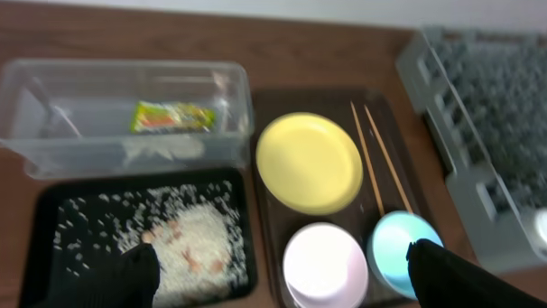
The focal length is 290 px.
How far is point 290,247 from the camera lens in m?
0.399

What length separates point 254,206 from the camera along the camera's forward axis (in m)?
0.464

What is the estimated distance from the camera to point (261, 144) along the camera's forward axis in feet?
1.640

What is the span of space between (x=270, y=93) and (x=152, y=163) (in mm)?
251

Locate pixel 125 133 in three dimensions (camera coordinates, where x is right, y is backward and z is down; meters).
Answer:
(-0.239, -0.479, -0.034)

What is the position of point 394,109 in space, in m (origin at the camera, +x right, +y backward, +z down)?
(0.256, -0.615, -0.094)

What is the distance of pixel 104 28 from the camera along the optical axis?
58.0cm

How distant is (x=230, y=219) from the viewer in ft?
1.467

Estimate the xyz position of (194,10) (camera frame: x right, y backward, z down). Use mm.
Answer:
(-172, -638, -312)

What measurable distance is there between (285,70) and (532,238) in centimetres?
50.3

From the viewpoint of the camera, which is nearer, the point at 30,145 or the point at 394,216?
the point at 30,145

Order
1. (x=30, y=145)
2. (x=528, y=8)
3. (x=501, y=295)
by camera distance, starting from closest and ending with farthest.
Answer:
(x=501, y=295) → (x=30, y=145) → (x=528, y=8)

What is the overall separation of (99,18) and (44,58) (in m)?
0.133

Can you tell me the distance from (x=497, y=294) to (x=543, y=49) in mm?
892

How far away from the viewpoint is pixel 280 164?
0.504 metres

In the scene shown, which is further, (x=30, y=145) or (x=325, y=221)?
(x=325, y=221)

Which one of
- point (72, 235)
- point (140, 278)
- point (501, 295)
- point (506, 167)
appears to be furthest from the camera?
point (506, 167)

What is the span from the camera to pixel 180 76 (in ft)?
1.514

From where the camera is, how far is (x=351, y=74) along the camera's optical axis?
64.1cm

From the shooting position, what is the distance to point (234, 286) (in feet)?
1.329

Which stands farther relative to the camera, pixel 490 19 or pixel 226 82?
pixel 490 19

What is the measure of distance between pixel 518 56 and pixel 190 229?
814mm

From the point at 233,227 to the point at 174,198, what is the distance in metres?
0.099
